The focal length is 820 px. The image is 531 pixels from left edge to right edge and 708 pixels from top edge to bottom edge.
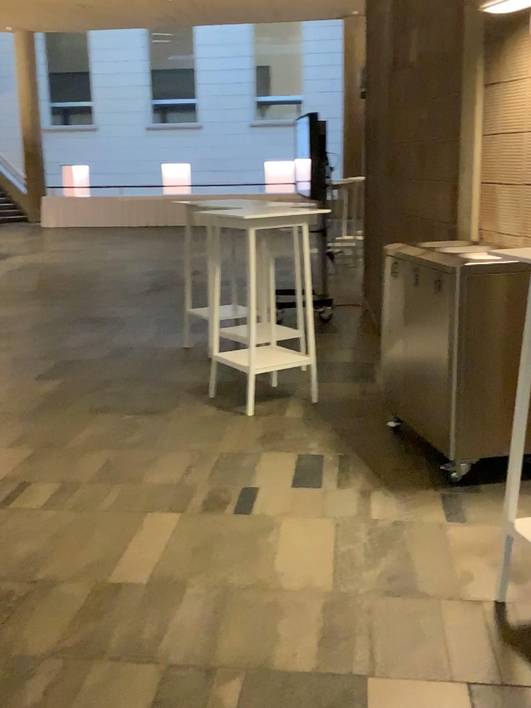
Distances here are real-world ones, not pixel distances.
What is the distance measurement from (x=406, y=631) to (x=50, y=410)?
290cm

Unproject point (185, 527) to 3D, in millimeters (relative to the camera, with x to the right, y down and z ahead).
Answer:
(-326, 707, 3379)

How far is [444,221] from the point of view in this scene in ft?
16.1

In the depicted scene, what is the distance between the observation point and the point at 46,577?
2.96 m

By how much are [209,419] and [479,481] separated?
1.65m

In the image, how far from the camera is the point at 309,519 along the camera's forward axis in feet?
11.3

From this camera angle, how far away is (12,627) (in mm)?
2655

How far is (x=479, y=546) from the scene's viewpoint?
3.15 metres

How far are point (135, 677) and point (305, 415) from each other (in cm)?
255

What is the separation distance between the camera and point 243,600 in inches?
111

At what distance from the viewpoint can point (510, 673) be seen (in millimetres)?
2404

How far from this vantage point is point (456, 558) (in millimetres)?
3069

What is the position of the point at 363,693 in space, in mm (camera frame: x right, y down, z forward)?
(273, 943, 2323)

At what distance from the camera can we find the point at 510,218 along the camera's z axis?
13.6ft

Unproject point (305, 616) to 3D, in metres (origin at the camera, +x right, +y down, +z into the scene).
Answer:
(0.13, 0.86, 2.72)

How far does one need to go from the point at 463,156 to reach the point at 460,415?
1.65 meters
